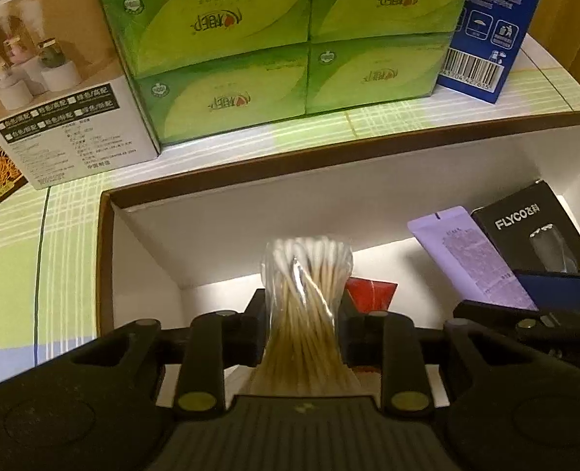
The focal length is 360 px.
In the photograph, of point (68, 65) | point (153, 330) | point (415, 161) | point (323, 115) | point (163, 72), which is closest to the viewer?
point (153, 330)

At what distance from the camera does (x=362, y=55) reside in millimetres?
259

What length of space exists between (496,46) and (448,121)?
9.1 cm

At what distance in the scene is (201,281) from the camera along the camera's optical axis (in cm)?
23.4

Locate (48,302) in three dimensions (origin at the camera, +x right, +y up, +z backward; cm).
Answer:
(-18.6, -5.4, -23.3)

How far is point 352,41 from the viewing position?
0.24 m

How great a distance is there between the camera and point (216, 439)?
2.07 inches

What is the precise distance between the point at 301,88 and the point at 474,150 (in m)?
0.16

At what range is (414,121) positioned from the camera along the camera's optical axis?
309 mm

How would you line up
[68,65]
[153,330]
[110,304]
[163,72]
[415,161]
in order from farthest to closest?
[163,72] > [68,65] > [415,161] > [110,304] > [153,330]

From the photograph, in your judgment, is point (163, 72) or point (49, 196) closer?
point (163, 72)

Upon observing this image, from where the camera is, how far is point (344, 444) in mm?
52

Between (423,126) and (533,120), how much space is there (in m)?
0.15

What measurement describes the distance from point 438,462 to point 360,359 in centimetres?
5.6

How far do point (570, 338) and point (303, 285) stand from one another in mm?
100

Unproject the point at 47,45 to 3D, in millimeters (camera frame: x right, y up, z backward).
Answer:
(-157, 117, -170)

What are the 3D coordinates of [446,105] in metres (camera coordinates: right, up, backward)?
(0.154, 0.127, -0.320)

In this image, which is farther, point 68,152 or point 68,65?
point 68,152

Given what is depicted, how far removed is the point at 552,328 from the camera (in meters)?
0.10

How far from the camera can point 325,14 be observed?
8.53 inches

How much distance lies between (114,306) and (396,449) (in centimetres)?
11.5

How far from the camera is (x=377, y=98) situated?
12.14 inches

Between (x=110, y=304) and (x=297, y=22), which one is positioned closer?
(x=110, y=304)
